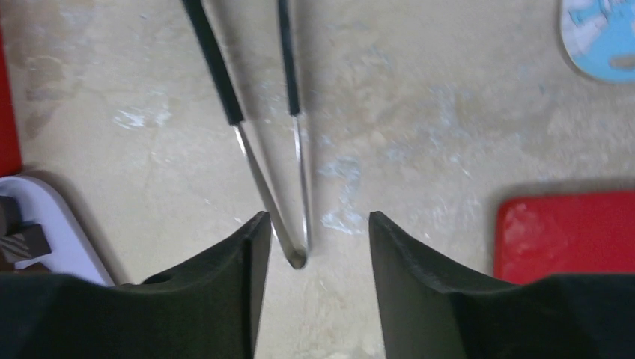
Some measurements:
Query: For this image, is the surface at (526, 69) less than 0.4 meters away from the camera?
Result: Yes.
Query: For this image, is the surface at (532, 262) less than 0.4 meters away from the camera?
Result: Yes.
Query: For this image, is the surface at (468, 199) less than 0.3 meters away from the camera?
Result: Yes.
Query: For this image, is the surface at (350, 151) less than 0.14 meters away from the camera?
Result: No.
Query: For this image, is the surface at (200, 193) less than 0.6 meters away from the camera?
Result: Yes.
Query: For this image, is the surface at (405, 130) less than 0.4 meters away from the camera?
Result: Yes.
